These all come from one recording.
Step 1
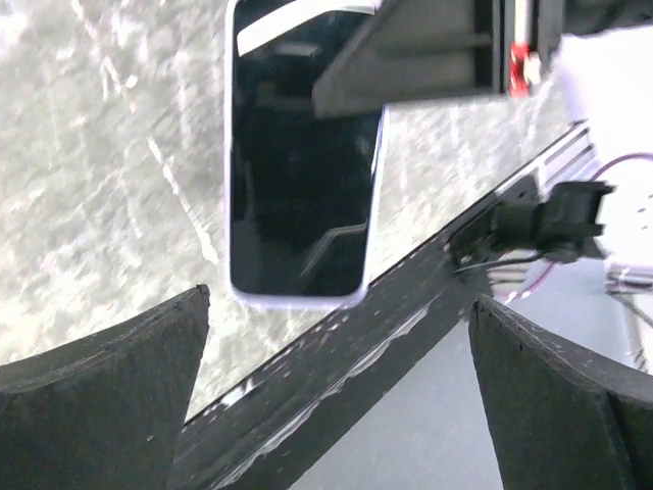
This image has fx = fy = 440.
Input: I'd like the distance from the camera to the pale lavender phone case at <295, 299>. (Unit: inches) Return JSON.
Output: {"result_in": 9.2}
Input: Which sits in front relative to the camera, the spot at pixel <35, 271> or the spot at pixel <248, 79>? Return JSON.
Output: {"result": "spot at pixel <248, 79>"}
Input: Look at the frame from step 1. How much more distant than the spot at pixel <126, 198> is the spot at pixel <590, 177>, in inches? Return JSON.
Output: {"result_in": 14.7}
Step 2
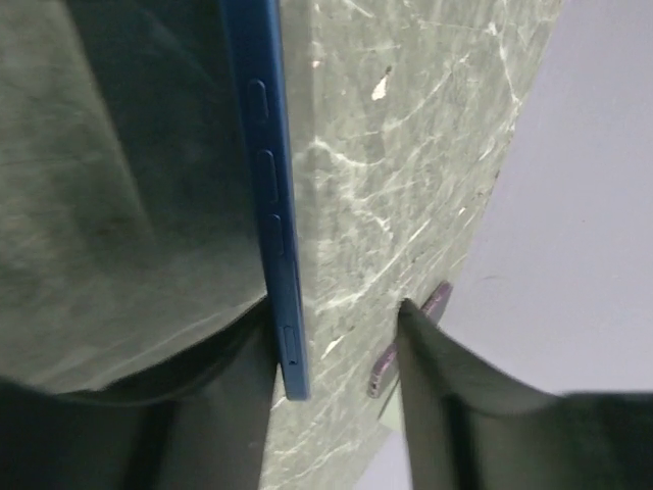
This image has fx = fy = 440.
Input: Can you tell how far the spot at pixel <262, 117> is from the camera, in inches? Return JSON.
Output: {"result_in": 3.2}
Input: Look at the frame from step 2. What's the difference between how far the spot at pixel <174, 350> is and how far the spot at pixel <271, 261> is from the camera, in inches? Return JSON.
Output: {"result_in": 2.3}
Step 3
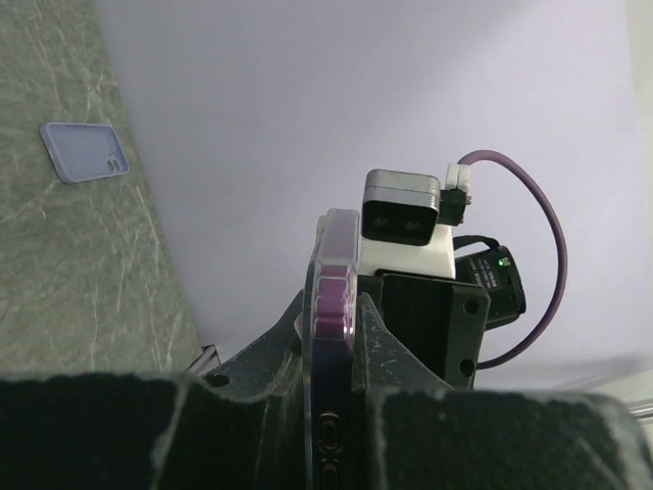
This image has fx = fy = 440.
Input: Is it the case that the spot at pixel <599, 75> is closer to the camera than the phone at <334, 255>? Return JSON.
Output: {"result": false}
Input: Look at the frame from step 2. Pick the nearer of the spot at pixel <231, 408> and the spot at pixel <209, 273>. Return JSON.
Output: {"result": "spot at pixel <231, 408>"}
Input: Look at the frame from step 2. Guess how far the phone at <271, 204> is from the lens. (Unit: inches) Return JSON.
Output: {"result_in": 3.6}
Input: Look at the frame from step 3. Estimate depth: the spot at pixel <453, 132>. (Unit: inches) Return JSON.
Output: {"result_in": 30.2}
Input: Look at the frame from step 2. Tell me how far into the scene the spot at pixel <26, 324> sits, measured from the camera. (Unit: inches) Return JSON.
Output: {"result_in": 4.3}
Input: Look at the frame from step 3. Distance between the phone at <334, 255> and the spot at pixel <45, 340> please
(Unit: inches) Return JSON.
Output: {"result_in": 19.2}
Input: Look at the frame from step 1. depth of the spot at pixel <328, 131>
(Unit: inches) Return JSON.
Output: {"result_in": 8.3}
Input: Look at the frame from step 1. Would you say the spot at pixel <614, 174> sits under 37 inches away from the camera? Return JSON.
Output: {"result": true}
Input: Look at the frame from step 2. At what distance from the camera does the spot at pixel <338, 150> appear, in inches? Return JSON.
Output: {"result_in": 7.3}
